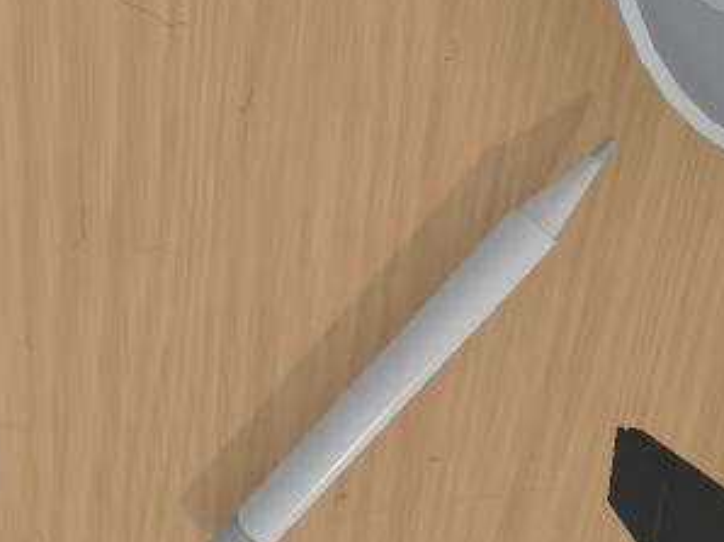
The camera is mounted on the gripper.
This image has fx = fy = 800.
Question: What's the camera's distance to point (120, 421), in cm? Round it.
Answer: 20 centimeters

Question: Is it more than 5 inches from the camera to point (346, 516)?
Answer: yes

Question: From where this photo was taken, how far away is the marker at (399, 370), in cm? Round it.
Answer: 20 centimeters

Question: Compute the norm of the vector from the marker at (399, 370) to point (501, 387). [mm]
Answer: 37 millimeters

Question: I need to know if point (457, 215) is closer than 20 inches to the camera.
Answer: yes

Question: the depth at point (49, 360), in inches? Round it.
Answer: 7 inches

